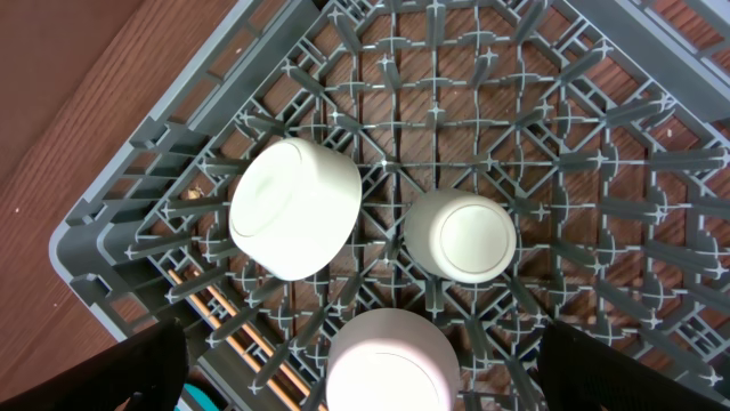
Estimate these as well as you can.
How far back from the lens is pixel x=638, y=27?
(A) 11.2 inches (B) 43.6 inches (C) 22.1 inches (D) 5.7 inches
(A) 11.2 inches
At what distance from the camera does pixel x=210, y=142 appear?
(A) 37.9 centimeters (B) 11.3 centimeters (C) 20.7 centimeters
(A) 37.9 centimeters
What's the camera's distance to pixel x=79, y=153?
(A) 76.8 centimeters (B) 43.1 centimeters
(B) 43.1 centimeters
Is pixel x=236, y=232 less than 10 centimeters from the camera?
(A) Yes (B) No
(B) No
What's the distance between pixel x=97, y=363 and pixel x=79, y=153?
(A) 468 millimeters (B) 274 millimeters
(A) 468 millimeters
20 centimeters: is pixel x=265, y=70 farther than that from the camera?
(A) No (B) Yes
(B) Yes
